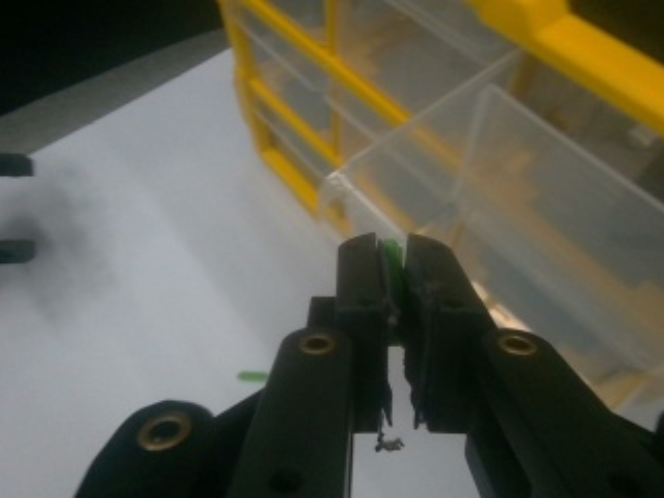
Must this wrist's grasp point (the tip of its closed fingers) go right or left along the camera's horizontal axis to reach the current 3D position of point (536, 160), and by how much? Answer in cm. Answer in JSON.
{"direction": "right", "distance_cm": 6.3}

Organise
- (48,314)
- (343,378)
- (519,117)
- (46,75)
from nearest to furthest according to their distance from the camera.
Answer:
(343,378) → (519,117) → (48,314) → (46,75)

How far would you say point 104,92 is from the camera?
1.383m

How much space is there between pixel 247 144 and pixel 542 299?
391 mm

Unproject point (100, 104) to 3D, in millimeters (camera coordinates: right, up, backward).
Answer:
(-690, 431, -1361)

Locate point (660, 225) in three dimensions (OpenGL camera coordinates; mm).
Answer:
(102, 7, -135)

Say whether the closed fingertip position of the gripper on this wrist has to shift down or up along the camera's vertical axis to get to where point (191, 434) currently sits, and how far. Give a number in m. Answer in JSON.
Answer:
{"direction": "down", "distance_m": 0.017}

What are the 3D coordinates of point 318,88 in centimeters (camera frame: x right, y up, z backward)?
(-0.9, 10.8, -30.1)

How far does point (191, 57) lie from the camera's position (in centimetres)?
143.6

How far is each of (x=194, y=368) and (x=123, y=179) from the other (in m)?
0.244

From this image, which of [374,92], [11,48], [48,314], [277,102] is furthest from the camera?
[11,48]

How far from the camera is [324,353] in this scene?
0.228 feet

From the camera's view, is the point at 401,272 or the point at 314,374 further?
the point at 401,272

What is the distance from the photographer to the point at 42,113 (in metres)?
1.353

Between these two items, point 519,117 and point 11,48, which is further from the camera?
point 11,48

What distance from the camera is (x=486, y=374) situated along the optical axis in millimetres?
68

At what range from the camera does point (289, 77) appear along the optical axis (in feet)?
1.158

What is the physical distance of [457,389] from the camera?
0.079 meters

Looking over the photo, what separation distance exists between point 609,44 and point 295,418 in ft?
0.508

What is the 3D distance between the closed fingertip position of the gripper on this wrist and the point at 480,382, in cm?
4.6

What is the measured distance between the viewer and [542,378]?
6.2 cm

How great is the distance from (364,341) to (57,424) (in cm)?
41.7

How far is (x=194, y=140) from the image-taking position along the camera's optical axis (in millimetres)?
543

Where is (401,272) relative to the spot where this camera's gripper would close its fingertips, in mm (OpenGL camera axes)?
(3, 1, 12)

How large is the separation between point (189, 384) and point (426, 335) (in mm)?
370

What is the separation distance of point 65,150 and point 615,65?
0.578m

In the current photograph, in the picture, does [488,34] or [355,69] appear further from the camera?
[355,69]
